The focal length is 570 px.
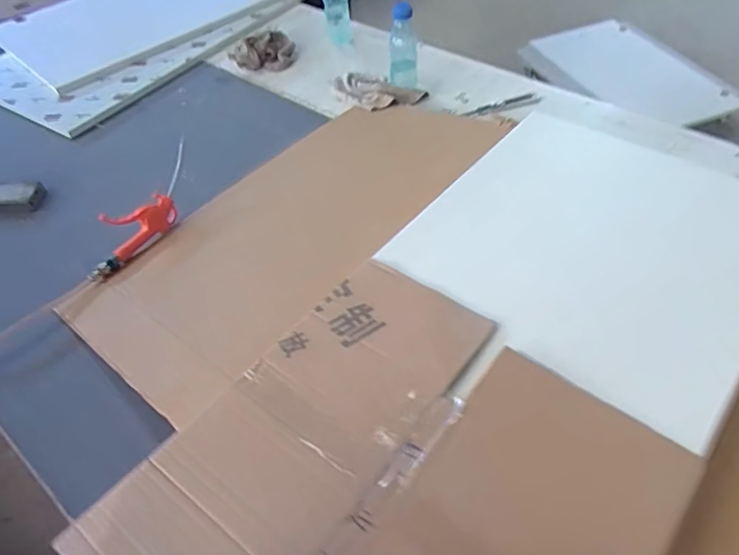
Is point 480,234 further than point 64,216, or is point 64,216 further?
point 64,216

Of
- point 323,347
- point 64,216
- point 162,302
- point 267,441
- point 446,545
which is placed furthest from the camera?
point 64,216

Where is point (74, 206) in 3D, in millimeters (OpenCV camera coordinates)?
(-627, -152, 1210)

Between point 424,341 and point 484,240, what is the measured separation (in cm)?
32.8

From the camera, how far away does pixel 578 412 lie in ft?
1.947

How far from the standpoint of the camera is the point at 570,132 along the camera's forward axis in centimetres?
93.6

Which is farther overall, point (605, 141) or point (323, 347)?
point (605, 141)

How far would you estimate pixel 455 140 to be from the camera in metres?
1.071

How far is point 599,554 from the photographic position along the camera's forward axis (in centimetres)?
51.3

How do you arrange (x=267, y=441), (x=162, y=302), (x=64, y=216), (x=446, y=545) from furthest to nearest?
1. (x=64, y=216)
2. (x=162, y=302)
3. (x=267, y=441)
4. (x=446, y=545)

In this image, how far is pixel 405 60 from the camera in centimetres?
123.2

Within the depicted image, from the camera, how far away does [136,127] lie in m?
1.298

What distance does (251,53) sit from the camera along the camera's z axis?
1372 mm

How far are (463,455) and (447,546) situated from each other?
9.0cm

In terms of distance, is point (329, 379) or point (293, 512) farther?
point (329, 379)

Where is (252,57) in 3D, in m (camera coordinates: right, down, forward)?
(-0.283, -0.534, 1.380)

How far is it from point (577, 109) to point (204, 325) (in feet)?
3.000

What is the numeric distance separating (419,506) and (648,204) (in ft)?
2.050

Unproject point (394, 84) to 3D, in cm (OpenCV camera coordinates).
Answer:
(5.6, -42.8, 126.1)

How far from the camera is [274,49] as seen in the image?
1.410 m

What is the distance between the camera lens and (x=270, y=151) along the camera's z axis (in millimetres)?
1286

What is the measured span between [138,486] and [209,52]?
1.184 m

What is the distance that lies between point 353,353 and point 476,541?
0.241m
